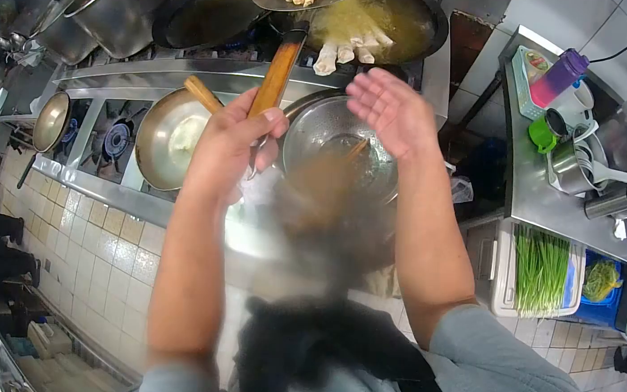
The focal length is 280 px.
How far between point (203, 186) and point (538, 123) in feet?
2.977

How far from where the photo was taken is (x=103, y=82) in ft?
2.523

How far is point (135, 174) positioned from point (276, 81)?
0.649 metres

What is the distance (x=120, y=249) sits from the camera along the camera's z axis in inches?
57.46

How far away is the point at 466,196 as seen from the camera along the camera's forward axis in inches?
29.73

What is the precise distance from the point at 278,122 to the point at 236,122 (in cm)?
4.4

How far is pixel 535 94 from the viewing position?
0.610 m

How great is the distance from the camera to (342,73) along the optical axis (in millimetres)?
582

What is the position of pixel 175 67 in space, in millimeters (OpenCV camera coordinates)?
(-414, -395, 693)

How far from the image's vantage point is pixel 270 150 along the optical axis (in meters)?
0.284

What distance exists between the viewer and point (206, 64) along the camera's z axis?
67.9 centimetres

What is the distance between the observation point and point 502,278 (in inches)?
27.80

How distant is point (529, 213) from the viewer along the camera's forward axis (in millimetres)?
575

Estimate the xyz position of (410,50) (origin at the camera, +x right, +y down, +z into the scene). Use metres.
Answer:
(0.213, -0.325, 0.525)

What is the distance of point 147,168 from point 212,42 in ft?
1.284

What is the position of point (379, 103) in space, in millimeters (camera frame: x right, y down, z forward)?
(102, -143, 401)
